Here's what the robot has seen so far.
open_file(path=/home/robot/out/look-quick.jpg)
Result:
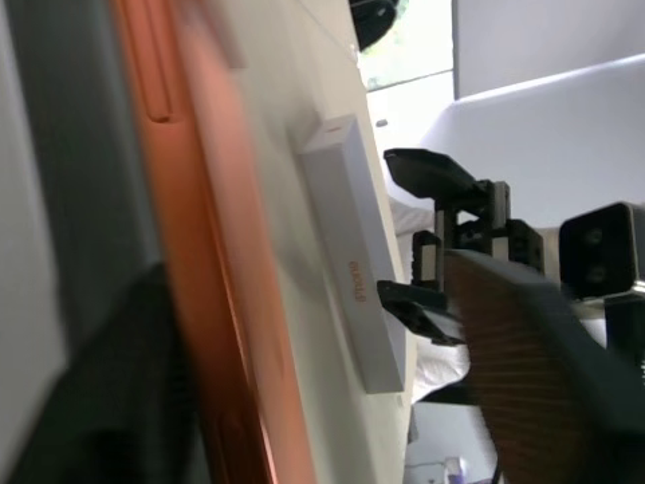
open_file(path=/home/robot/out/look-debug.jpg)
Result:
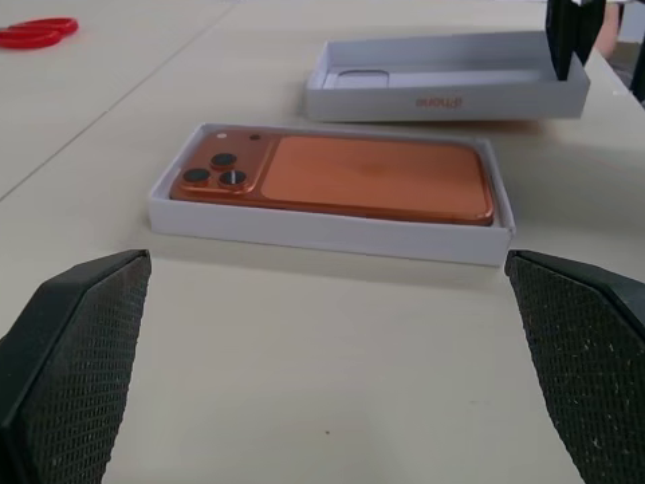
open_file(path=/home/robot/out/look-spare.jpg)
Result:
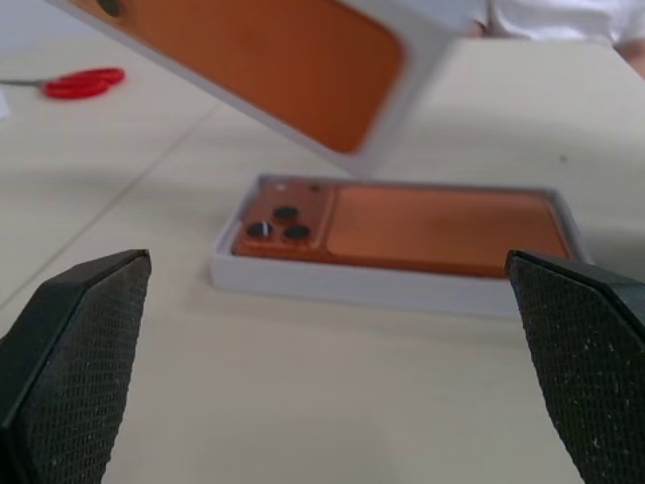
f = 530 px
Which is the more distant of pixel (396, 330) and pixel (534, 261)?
Of pixel (396, 330) and pixel (534, 261), the one with the larger depth is pixel (396, 330).
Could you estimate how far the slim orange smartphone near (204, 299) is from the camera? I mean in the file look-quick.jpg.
Relative to the camera, the slim orange smartphone near (204, 299) sits at a depth of 0.068m.
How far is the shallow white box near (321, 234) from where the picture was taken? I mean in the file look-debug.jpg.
The estimated depth of the shallow white box near (321, 234) from the camera is 0.250m.
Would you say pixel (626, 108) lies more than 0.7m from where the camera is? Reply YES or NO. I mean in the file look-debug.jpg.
NO.
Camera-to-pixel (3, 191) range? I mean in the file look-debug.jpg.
From the lens, pixel (3, 191) is about 0.290m away.
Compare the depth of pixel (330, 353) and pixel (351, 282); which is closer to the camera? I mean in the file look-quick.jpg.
Of the two, pixel (330, 353) and pixel (351, 282), the one nearest the camera is pixel (330, 353).
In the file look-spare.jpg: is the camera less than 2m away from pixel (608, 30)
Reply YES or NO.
YES.
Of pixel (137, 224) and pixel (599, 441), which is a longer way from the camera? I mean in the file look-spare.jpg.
Comparing pixel (599, 441) and pixel (137, 224), the more distant object is pixel (137, 224).
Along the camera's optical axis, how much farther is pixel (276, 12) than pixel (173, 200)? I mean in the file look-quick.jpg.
Pixel (276, 12) is farther from the camera than pixel (173, 200) by 0.265m.
